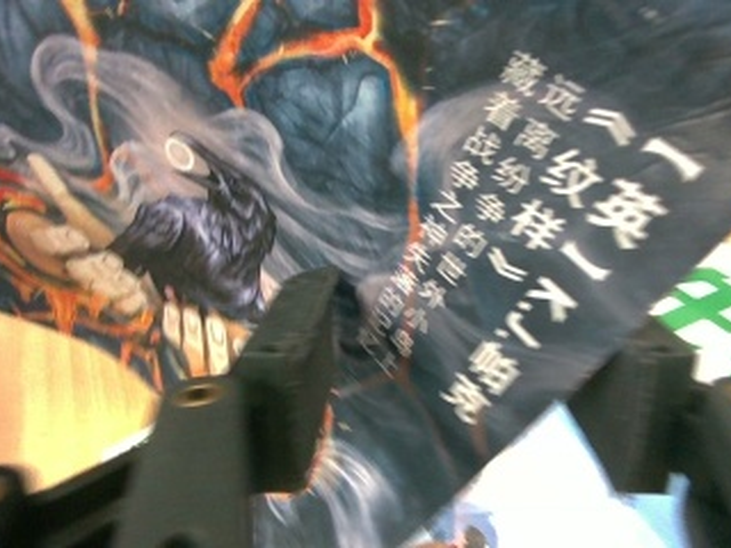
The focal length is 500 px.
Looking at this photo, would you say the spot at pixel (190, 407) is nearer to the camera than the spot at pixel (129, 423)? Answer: yes
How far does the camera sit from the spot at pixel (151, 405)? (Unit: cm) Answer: Looks like 23.8 centimeters.
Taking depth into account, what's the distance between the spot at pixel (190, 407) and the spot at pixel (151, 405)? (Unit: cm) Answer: About 19.0 centimeters apart.
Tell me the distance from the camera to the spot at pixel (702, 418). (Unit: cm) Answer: Roughly 6.5 centimeters from the viewpoint.
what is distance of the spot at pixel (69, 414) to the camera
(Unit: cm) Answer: About 25.0 centimeters from the camera.
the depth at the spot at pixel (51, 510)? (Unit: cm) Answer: Roughly 6.4 centimeters.
